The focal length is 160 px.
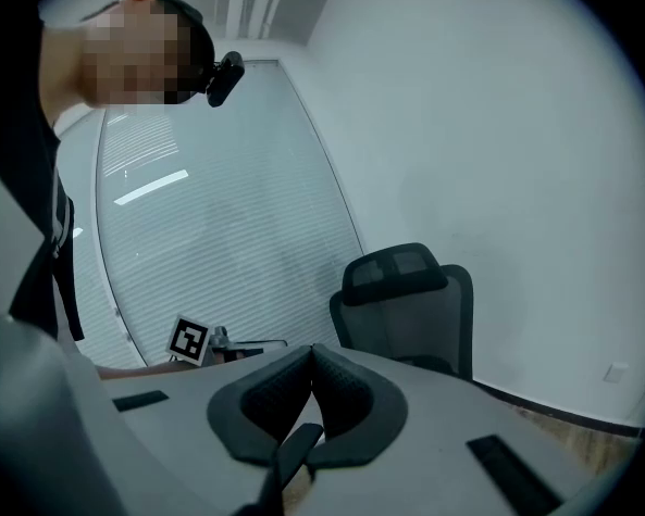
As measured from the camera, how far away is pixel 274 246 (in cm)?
63.1

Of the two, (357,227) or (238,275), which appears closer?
(238,275)

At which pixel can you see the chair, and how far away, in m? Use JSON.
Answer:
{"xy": [409, 302], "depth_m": 0.523}

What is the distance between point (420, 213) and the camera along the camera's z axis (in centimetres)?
63.1

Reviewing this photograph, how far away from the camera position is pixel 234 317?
21.47 inches

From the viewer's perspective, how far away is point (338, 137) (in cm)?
72.6

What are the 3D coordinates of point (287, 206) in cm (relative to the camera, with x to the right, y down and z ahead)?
(-14.4, -21.4, 66.1)

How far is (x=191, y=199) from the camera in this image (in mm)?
505

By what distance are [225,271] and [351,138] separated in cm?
80.6

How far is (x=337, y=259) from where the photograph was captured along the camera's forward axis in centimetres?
74.3

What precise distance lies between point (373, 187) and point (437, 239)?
36.0 cm

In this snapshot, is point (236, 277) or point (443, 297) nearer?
point (443, 297)

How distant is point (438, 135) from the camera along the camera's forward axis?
467mm

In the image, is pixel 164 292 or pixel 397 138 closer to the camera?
pixel 164 292

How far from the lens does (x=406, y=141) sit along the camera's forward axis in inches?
22.37

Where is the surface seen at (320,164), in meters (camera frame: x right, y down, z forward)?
(-0.008, -0.450, 0.733)

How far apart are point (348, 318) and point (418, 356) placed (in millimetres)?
287

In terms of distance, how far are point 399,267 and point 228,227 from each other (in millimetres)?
629
